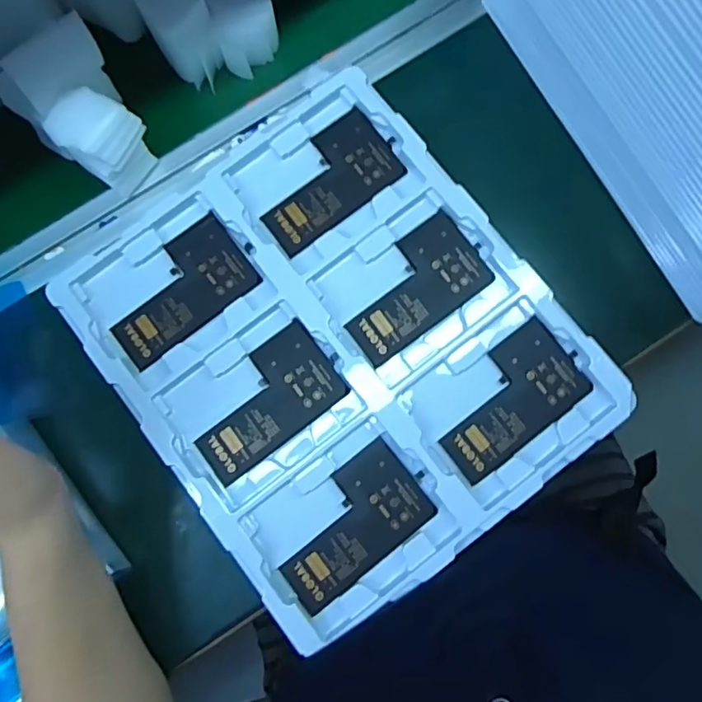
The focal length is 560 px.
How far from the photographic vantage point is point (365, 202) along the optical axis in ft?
1.336

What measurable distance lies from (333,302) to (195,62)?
8.51 inches

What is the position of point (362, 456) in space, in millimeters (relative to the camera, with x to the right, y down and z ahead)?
(8, 72, 384)

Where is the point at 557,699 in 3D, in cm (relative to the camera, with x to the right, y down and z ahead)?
(8.7, 14.7, 23.5)

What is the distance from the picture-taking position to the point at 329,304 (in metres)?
0.397

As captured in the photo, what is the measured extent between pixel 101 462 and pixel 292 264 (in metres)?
0.227

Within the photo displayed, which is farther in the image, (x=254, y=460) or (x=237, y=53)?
(x=237, y=53)

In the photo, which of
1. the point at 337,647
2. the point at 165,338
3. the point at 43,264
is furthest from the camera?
the point at 43,264

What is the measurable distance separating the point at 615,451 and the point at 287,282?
400 mm

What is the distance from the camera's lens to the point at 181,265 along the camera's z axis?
0.401 meters

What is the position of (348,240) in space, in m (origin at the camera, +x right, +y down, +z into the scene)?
(-0.001, -0.080, 0.401)

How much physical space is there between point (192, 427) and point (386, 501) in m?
0.144

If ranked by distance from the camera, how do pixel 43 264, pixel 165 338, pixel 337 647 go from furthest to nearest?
1. pixel 43 264
2. pixel 165 338
3. pixel 337 647

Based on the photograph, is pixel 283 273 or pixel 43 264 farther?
pixel 43 264

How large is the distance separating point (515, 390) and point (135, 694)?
31.6 cm

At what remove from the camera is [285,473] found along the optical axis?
38.3cm

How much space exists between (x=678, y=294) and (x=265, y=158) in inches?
12.92

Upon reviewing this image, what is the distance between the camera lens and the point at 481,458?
379mm

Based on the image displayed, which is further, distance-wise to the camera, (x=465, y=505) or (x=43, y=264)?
(x=43, y=264)

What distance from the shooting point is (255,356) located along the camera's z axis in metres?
0.394

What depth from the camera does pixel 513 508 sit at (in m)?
0.371

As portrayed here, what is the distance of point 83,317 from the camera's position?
0.397 meters

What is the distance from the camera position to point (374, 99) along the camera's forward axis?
413mm
